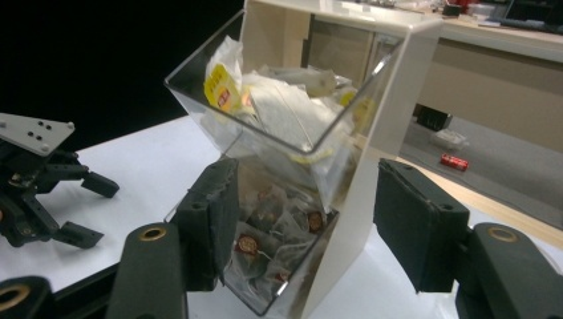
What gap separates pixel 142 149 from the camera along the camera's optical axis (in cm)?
47.9

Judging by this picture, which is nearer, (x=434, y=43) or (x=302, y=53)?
(x=434, y=43)

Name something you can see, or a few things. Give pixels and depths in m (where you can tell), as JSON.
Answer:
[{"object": "yellow tea-bag tag", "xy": [222, 89], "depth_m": 0.186}, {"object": "clear dispenser", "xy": [372, 133]}]

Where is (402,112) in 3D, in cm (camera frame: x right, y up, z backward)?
(9.5, 3.7, -22.2)

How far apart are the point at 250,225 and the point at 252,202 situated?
0.036 metres

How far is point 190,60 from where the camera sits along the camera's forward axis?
0.211 metres

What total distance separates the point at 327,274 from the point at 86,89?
0.894 meters

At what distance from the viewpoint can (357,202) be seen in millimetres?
233

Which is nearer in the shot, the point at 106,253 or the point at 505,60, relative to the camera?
the point at 106,253

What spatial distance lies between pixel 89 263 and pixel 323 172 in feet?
0.924

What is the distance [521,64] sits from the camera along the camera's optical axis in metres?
1.204

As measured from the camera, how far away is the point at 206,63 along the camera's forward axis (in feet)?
0.716

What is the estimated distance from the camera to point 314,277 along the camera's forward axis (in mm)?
248

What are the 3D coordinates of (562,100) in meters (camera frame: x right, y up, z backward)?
(1.148, 0.244, -1.168)

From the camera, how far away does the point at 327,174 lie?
0.179 meters

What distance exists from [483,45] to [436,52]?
0.644ft

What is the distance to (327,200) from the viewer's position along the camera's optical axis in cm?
19.6

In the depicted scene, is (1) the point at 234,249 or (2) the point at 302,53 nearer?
(1) the point at 234,249
